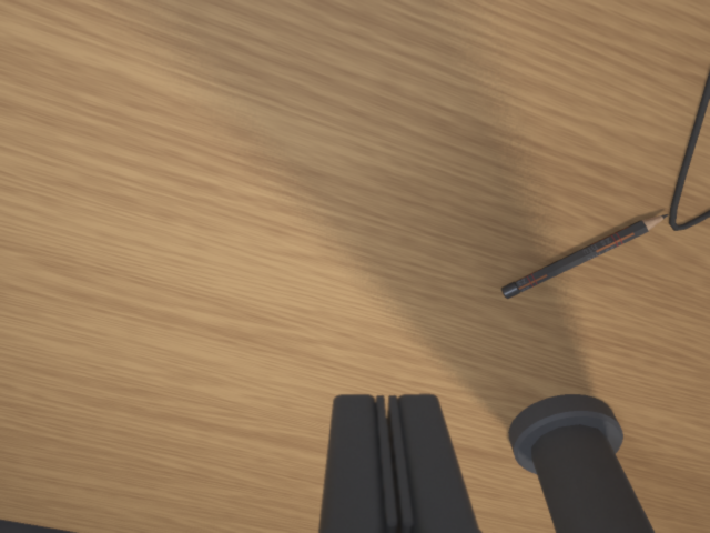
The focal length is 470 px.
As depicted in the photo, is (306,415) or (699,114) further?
(306,415)

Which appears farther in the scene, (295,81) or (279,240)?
(279,240)

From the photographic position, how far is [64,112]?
0.265 meters

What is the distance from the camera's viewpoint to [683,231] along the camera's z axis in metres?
0.304

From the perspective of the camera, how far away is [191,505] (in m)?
0.490

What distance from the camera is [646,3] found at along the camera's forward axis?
233 millimetres

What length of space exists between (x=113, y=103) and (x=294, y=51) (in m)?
0.106

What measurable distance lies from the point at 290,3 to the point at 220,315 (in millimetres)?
211

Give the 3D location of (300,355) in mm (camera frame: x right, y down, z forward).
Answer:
(-43, 70, 369)

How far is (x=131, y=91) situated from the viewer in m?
0.259

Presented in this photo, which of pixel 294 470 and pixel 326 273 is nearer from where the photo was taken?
pixel 326 273

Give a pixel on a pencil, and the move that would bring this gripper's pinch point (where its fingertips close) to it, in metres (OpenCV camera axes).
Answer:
(581, 255), offset (0.140, -0.040, 0.199)

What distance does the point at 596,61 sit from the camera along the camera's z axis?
0.248m

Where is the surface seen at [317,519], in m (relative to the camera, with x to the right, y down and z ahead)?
(-0.039, 0.267, 0.502)

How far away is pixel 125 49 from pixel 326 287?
0.599 feet

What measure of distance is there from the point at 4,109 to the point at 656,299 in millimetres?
429

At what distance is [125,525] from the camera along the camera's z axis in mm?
513

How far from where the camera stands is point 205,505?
0.489 metres
